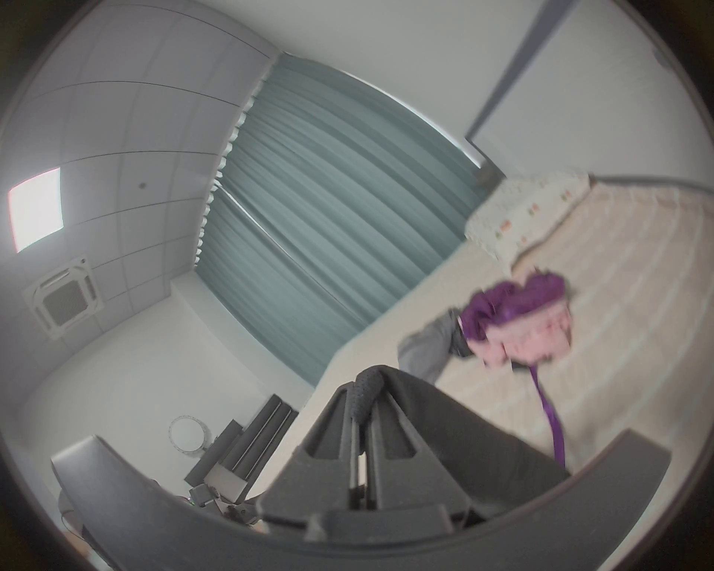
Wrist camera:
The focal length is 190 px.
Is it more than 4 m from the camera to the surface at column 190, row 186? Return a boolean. false
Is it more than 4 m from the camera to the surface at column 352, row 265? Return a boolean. false
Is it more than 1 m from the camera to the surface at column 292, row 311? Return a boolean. true
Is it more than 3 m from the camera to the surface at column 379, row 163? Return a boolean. false
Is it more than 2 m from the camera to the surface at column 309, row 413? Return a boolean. false
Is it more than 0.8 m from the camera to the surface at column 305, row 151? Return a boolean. true
